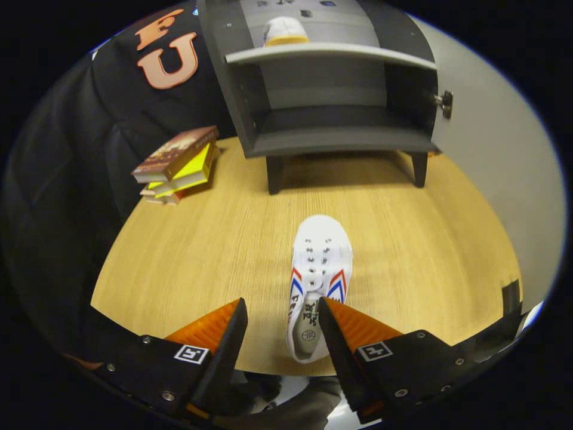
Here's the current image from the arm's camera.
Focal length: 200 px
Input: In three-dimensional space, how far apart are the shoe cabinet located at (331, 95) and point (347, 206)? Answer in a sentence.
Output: The vector from the shoe cabinet located at (331, 95) to point (347, 206) has a length of 0.373 m.
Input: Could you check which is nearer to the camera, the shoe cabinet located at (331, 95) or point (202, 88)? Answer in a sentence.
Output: In the comparison between the shoe cabinet located at (331, 95) and point (202, 88), the closer to the camera is the shoe cabinet located at (331, 95).
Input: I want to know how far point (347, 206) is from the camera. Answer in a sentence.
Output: In this image, the depth of point (347, 206) is roughly 0.350 m.
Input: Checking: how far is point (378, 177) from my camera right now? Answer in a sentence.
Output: The range from the camera to point (378, 177) is 0.397 m.
